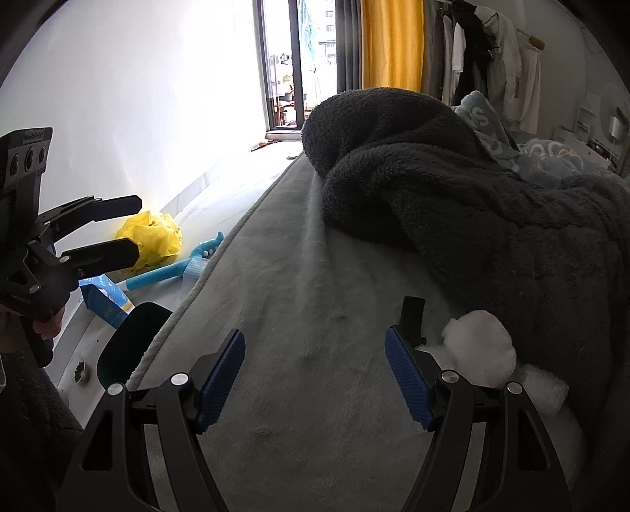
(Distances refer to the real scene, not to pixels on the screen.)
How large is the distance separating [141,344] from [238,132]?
1719 millimetres

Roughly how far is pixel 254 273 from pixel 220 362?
0.533 ft

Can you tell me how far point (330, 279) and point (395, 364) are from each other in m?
0.14

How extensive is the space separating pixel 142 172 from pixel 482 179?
1.30 m

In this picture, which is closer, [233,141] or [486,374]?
[486,374]

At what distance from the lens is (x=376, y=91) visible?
25.1 cm

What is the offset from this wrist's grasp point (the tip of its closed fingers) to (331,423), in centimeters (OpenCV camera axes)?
(1.0, 7.3, 1.3)

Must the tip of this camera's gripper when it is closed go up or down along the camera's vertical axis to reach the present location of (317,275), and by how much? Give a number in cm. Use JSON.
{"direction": "up", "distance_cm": 2.7}

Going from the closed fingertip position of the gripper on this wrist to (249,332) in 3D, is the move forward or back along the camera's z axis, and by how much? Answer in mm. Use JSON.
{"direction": "forward", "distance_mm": 65}

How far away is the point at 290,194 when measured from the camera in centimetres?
37.4

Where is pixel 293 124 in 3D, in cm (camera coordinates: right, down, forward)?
(-21.3, -141.1, 211.7)

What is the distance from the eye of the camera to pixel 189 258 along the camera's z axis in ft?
2.83

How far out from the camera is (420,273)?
25.3 centimetres

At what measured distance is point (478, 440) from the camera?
0.12m

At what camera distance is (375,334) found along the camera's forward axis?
200 mm

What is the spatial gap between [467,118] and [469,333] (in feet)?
1.80

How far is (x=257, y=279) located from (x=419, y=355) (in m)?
0.18

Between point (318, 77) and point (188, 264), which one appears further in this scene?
point (318, 77)

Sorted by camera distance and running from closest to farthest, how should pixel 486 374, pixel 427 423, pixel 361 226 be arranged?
pixel 427 423
pixel 486 374
pixel 361 226

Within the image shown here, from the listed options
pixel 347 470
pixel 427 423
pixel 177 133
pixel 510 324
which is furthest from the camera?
pixel 177 133

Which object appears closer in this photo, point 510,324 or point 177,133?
point 510,324

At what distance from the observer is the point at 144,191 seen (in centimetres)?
95.2

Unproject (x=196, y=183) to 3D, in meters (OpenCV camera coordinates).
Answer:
(-0.740, -0.513, 1.326)

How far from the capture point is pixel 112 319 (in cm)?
57.8

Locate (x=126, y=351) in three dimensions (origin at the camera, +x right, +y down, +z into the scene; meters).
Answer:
(-0.423, 0.193, 0.394)

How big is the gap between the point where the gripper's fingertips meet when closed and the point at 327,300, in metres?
0.09

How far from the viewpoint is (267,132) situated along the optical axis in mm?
2039
